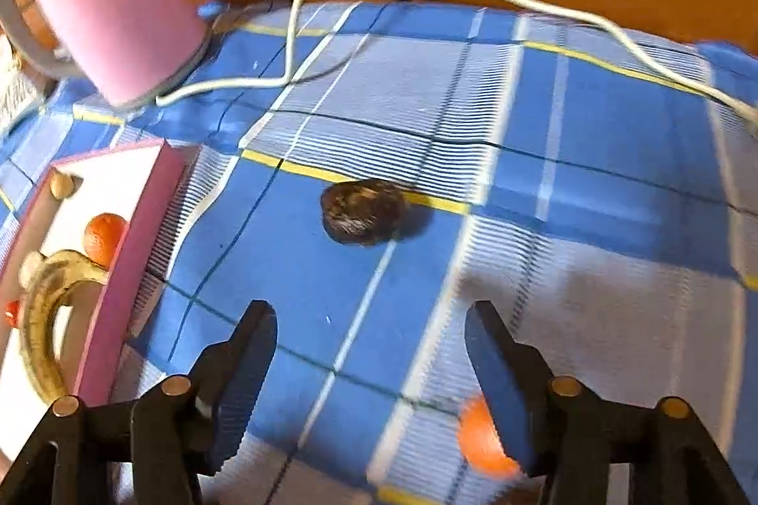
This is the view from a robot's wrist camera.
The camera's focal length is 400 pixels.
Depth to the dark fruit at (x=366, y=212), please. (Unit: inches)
Approximately 8.0 inches.

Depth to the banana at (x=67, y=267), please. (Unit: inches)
Approximately 8.5 inches.

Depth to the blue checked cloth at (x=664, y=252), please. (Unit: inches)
Approximately 7.0 inches.

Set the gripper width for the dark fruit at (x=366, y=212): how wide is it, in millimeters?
Around 45 millimeters, I'd say.

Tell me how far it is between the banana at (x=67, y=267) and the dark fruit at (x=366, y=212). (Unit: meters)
That's roughly 0.214 meters.

